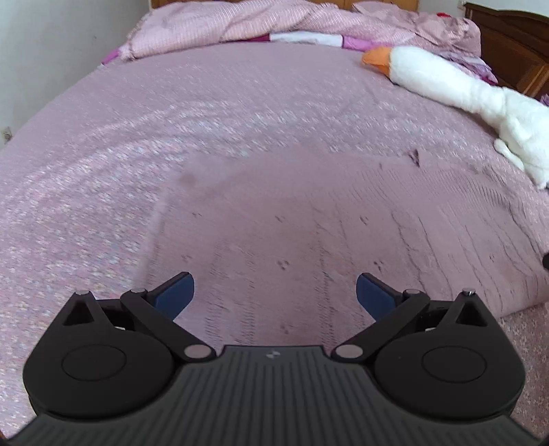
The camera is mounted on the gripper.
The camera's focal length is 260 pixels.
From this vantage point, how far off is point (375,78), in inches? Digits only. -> 21.6
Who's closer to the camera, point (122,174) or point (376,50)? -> point (122,174)
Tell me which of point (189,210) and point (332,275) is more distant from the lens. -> point (189,210)
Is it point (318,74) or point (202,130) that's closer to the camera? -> point (202,130)
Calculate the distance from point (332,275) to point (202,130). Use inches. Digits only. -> 10.3
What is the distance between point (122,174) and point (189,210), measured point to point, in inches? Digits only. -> 4.9
